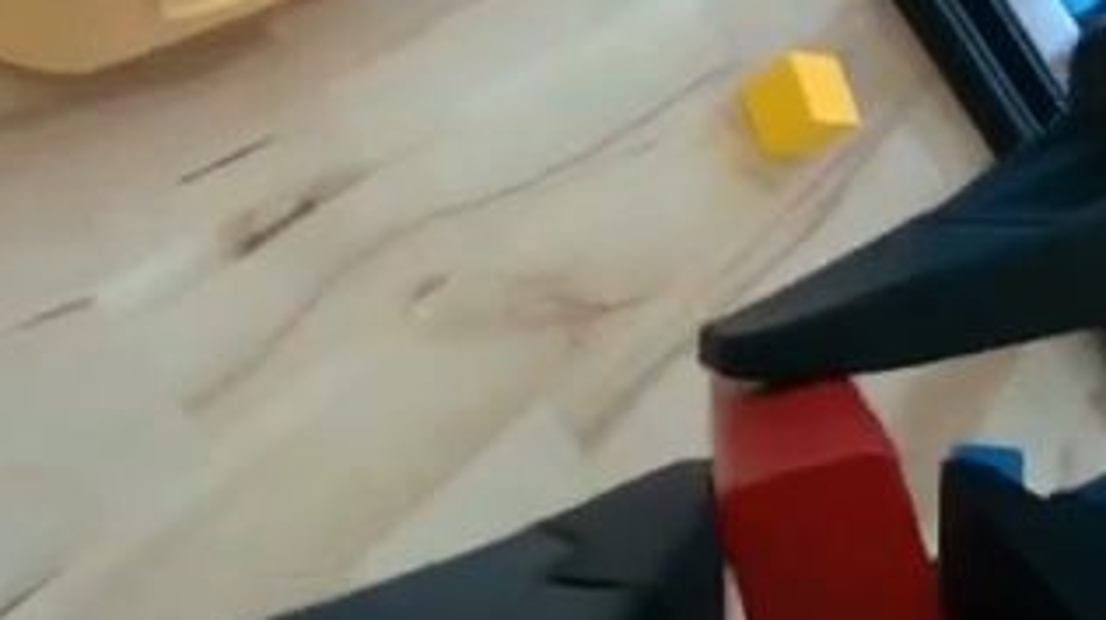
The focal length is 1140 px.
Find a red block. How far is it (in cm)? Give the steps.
Pixel: (820, 516)
Endpoints: (748, 616), (929, 562)
Span in pixels = √((929 - 748)² + (616 - 562)²) = 189 px
Physical span ≈ 1.5 cm
Depth = focal length × physical span / span in pixels = 1140 × 1.5 / 189 = 9.0 cm
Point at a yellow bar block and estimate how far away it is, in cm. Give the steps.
Pixel: (803, 113)
Endpoints: (749, 123), (844, 86)
Span in pixels = √((844 - 749)² + (123 - 86)²) = 102 px
Physical span ≈ 3.9 cm
Depth = focal length × physical span / span in pixels = 1140 × 3.9 / 102 = 43.6 cm
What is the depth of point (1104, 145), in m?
0.142
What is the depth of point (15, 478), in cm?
23.3
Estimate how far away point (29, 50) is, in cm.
25.2
